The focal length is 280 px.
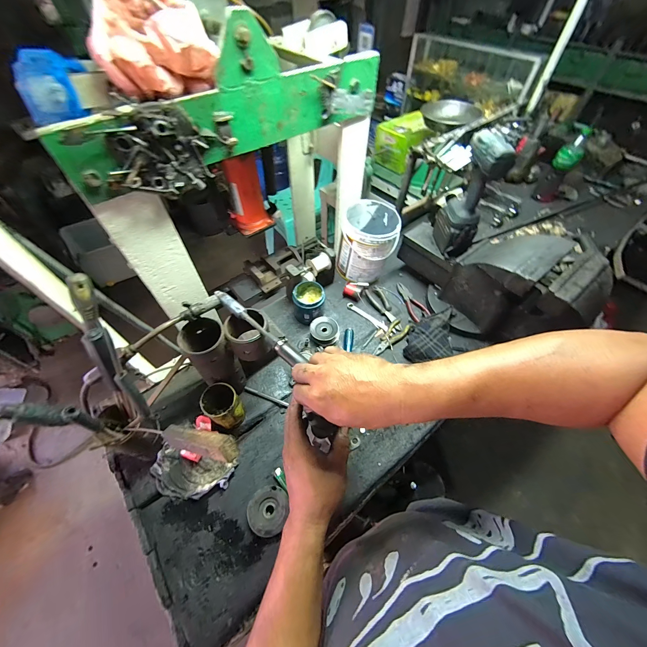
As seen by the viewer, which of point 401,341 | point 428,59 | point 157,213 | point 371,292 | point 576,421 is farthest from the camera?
point 428,59

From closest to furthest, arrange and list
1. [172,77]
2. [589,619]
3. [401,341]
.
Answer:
1. [589,619]
2. [172,77]
3. [401,341]

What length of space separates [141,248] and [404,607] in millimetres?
785

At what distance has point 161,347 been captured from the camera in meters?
0.736

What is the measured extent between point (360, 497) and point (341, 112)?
36.59 inches

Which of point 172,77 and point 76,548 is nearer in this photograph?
point 172,77

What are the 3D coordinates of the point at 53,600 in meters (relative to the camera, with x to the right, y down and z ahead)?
(-1.045, 1.073, 1.084)

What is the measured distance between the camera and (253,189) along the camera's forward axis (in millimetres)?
904

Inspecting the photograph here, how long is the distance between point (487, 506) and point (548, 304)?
4.284 feet

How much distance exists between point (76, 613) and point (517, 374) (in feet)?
5.679

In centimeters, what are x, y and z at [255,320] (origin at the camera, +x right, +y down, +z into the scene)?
(-14.0, -0.6, 58.1)

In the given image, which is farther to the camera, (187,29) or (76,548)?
(76,548)

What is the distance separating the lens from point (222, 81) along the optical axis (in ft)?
1.776

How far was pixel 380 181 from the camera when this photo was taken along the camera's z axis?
1.511 metres

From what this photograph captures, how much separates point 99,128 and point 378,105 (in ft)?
6.081

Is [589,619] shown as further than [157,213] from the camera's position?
No

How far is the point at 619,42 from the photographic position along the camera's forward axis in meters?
1.538

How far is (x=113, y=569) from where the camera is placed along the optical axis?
1169 mm

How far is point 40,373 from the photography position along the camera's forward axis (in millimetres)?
1733

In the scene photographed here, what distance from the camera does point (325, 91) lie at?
66.5 centimetres

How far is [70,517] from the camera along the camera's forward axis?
1.258 metres

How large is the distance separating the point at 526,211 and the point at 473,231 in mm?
688

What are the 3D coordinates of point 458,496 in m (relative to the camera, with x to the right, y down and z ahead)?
(0.709, 0.909, 1.473)
